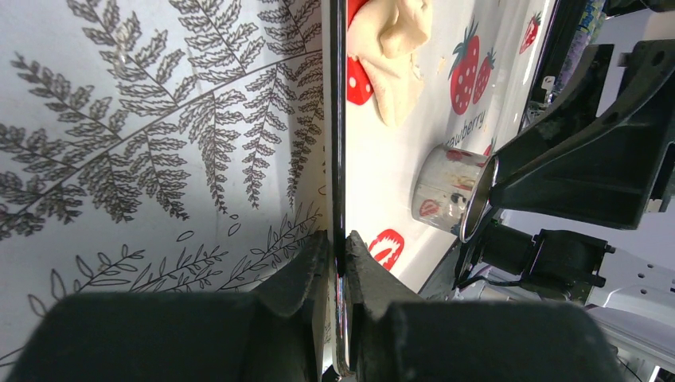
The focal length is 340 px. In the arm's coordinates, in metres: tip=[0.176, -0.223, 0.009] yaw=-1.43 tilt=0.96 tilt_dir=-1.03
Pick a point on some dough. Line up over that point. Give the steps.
Dough: at (390, 28)
Spot straight below the gripper: (326, 233)
Offset right in the picture ≈ 0.036 m
Offset up in the picture ≈ 0.080 m
Picture right, in the arm's axes = (cos(yaw), sin(yaw)) = (cos(-1.43), sin(-1.43)) = (0.140, -0.990)
Picture up, in the arm's axes = (-sin(yaw), cos(yaw)) = (0.990, 0.140)
Move = offset right × picture right + offset up × picture up = 0.036 × (0.140, -0.990) + 0.080 × (0.990, 0.140) = (0.084, -0.024) m
New position = tip + move = (0.176, -0.223) + (0.084, -0.024) = (0.260, -0.247) m
Length of the move = √(0.084² + (-0.024)²) = 0.087 m
Already lined up (within 0.02 m)? 0.087 ≥ 0.02, so no
